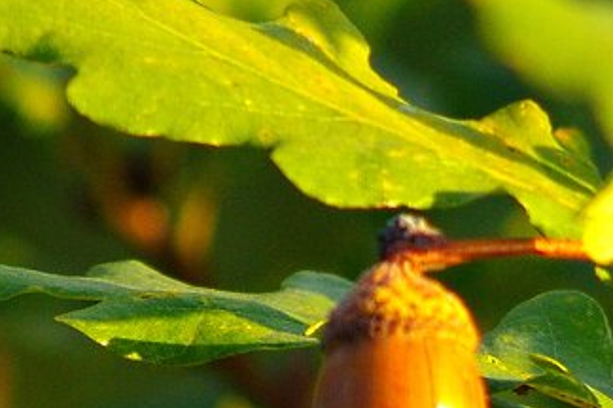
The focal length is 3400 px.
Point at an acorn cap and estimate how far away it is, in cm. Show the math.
Location: (400, 308)
Endpoints: (337, 306), (470, 310)
Apparent size = √((470 − 337)² + (310 − 306)²) = 133 px
True size ≈ 1.2 cm
Depth = focal length × true size ÷ apparent size = 3400 × 1.2 ÷ 133 = 30.7 cm
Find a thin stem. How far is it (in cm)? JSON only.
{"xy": [568, 252], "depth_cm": 28.9}
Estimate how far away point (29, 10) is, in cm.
29.7
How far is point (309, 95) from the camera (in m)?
0.294
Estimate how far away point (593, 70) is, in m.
0.240
